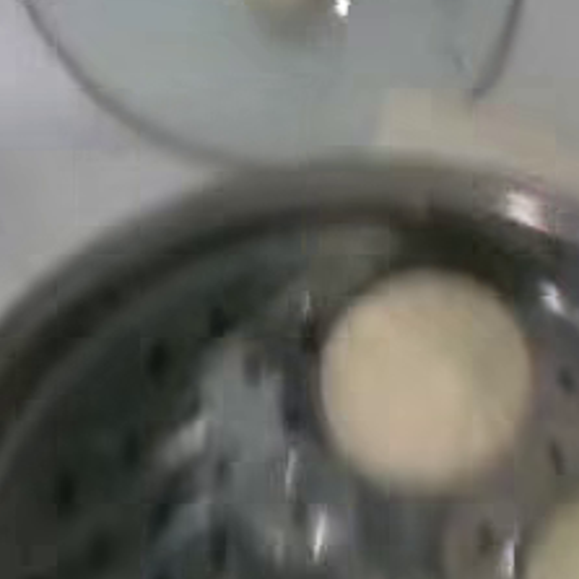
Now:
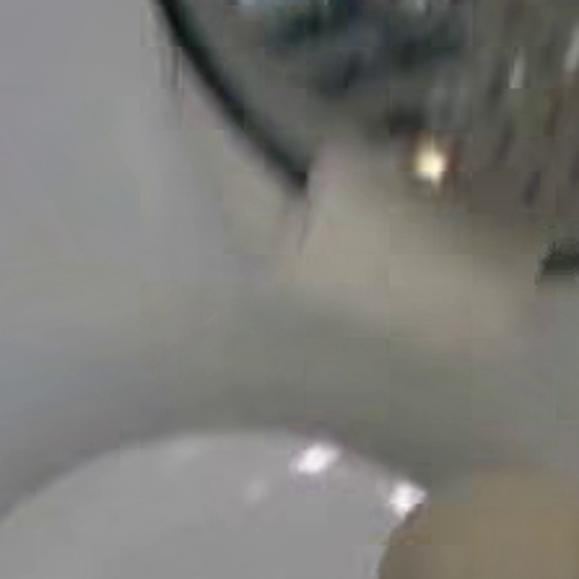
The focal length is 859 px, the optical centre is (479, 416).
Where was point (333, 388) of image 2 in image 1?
out of view
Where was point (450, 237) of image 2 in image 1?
out of view
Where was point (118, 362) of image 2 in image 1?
out of view
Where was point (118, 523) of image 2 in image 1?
out of view
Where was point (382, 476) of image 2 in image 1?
out of view
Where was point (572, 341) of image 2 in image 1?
out of view
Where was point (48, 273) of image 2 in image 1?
out of view
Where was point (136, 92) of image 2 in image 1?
out of view
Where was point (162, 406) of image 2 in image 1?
out of view
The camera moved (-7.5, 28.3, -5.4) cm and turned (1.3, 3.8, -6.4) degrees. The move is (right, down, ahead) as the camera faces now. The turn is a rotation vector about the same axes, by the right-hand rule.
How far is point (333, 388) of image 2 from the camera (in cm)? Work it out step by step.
Same point in image 1: out of view, so can't triangulate
Depth ≈ 47.4 cm
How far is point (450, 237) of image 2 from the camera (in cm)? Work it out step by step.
Same point in image 1: out of view, so can't triangulate
Depth ≈ 28.9 cm
